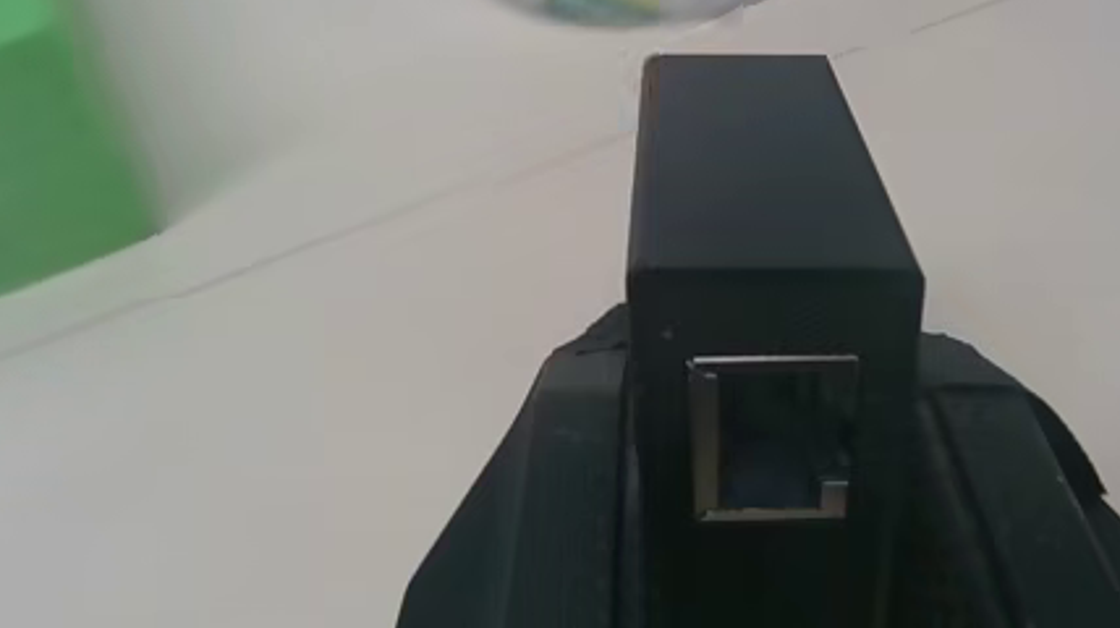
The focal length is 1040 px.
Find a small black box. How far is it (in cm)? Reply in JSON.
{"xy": [770, 388], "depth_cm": 7.0}
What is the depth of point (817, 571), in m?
0.074
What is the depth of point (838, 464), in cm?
7.1
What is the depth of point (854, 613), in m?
0.075
